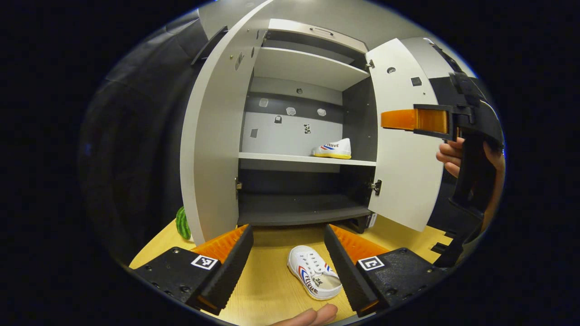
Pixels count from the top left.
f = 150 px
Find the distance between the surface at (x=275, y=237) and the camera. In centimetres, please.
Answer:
~44.0 cm.
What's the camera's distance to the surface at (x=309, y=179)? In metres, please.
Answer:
~0.646 m.
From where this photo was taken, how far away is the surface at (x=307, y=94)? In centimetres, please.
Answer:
~61.9 cm.
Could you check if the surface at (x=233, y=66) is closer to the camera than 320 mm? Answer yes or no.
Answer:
Yes.
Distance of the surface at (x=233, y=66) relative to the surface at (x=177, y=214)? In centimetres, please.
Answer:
~45.8 cm.
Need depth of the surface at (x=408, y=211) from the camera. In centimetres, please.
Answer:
~28.4 cm.
